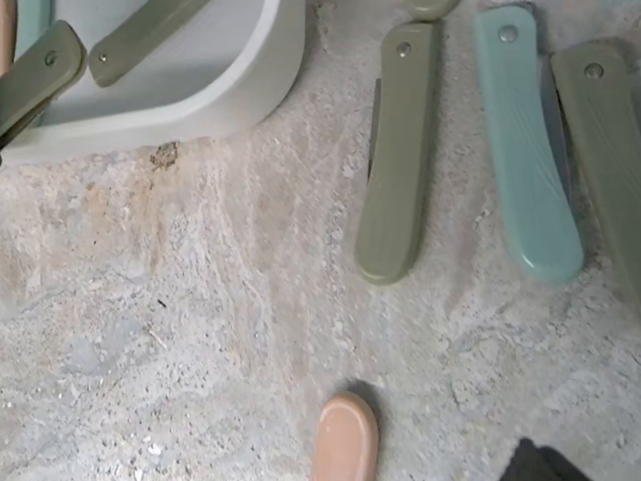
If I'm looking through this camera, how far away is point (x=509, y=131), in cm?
about 24.1 cm
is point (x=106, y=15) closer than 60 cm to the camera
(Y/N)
Y
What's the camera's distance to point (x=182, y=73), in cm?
about 28.2 cm
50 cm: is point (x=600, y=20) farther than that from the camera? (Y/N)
N
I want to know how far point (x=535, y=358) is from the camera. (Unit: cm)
about 24.1 cm
